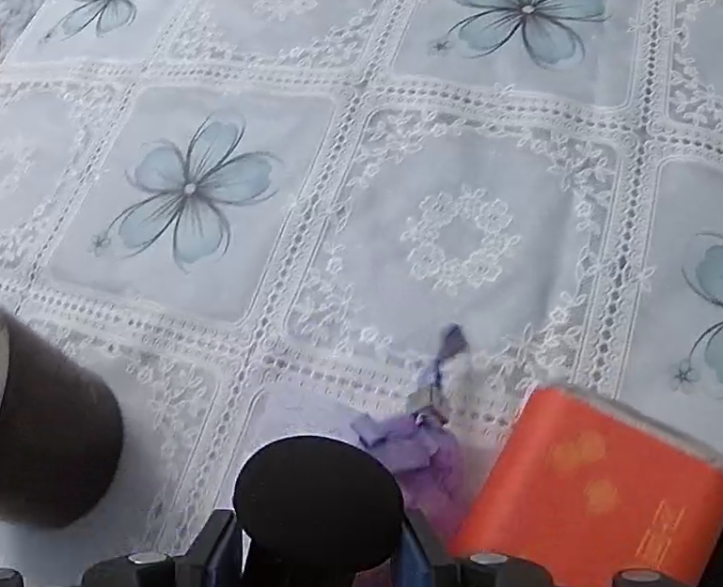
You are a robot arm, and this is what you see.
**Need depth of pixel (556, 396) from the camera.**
about 176 mm

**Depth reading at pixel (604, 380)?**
about 239 mm

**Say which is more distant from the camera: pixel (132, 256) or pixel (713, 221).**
pixel (132, 256)

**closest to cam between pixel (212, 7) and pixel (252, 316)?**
pixel (252, 316)

